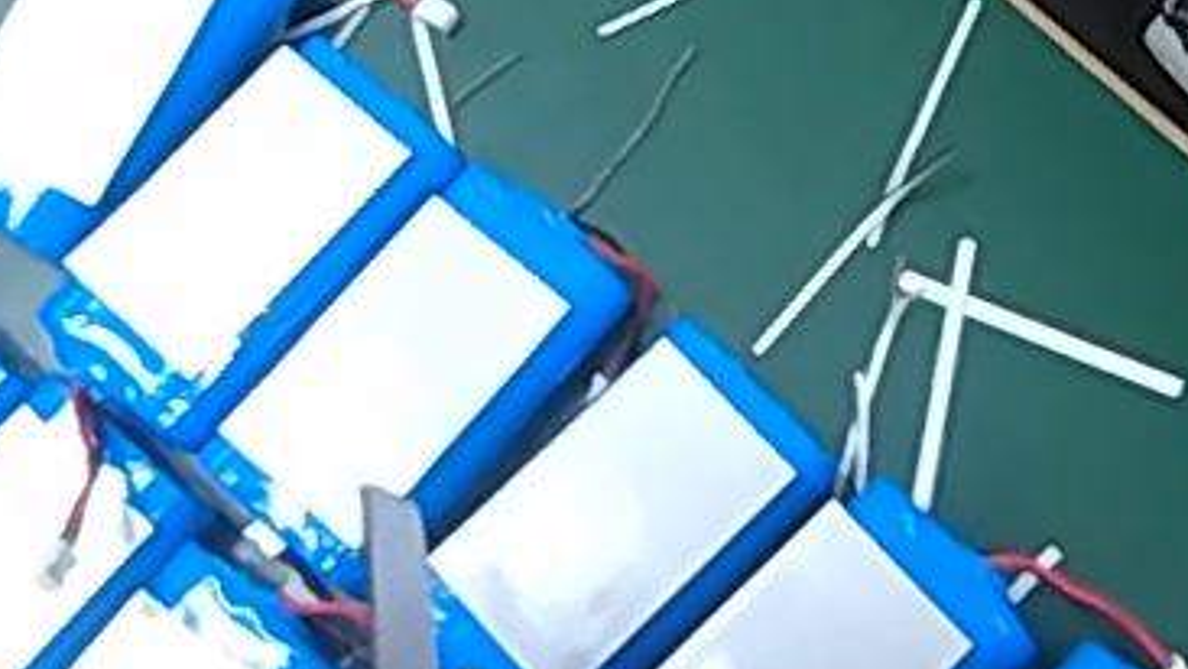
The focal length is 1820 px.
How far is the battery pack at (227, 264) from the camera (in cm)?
30.7
